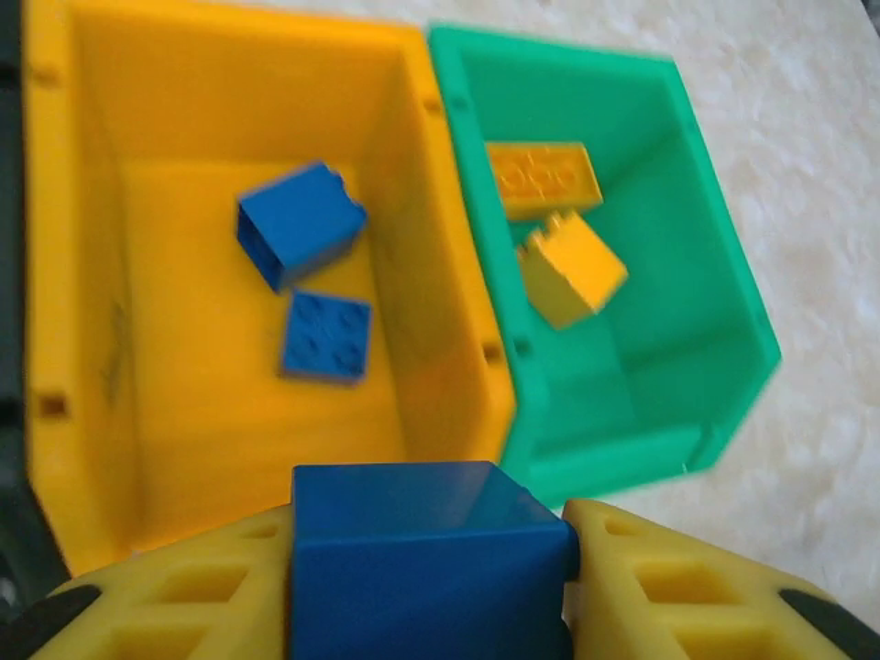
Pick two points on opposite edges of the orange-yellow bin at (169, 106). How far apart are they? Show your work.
True size ≈ 12.3 cm
Endpoints: (29, 294), (458, 187)
Apparent size = sqrt((458 - 29)^2 + (294 - 187)^2) = 442 px
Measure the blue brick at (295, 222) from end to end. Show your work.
True size ≈ 4.7 cm
Endpoints: (246, 251), (347, 194)
Apparent size = sqrt((347 - 246)^2 + (251 - 194)^2) = 116 px
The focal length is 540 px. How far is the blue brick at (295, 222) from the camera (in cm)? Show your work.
Depth = focal length * true size / apparent size = 540 * 4.7 / 116 = 21.9 cm
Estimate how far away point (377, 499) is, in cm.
8.0
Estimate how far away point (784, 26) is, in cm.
43.4
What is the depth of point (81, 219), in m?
0.139
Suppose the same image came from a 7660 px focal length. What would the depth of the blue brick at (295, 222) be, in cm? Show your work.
Depth = focal length * true size / apparent size = 7660 * 4.7 / 116 = 310.4 cm
